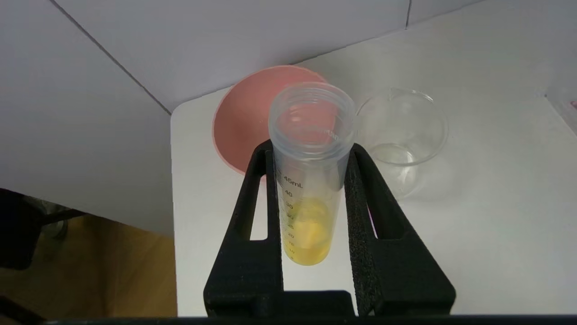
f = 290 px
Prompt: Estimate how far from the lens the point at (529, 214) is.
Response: It's roughly 30.5 cm from the lens.

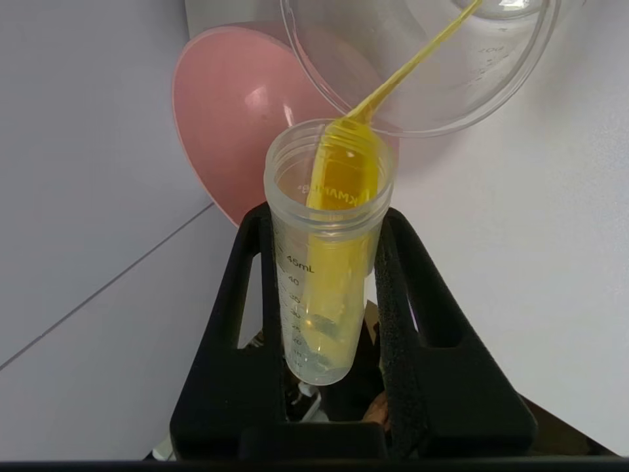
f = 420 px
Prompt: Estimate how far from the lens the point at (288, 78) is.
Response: It's roughly 27.8 cm from the lens.

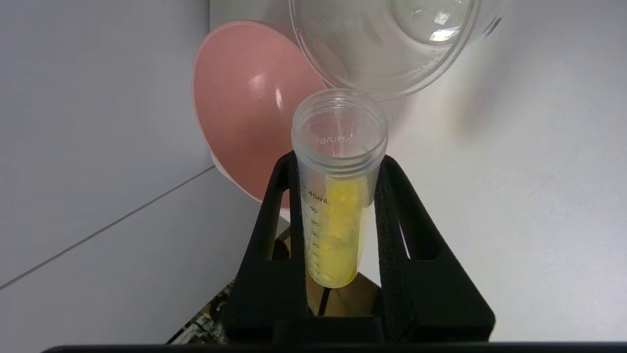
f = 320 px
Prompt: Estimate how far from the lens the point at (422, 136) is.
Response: It's roughly 25.8 cm from the lens.

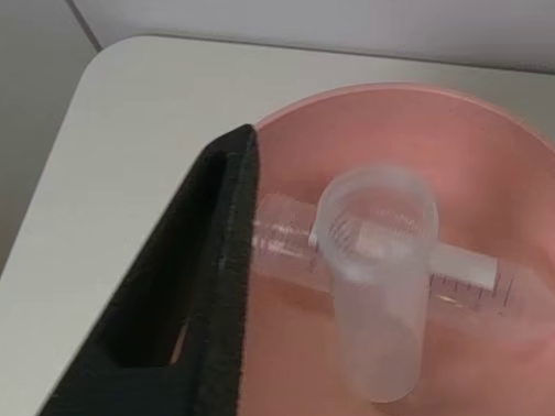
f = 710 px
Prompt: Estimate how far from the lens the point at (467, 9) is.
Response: It's roughly 29.9 cm from the lens.

